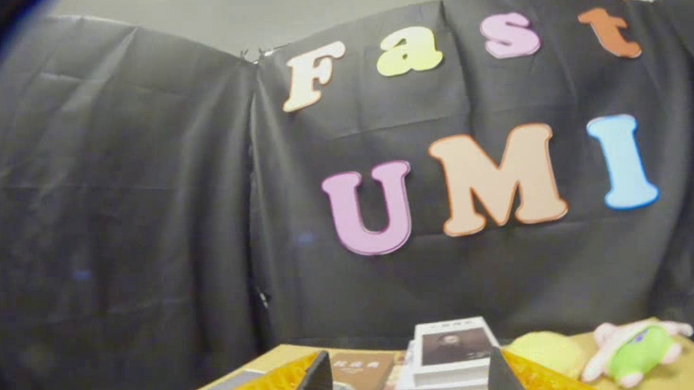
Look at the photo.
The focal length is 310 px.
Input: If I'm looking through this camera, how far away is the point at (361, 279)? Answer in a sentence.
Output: It's about 99.3cm away.
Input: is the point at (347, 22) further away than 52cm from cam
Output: Yes
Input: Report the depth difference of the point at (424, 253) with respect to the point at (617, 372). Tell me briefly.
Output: By about 61.5cm.
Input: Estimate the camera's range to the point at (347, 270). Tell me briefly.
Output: 102.2cm or so.
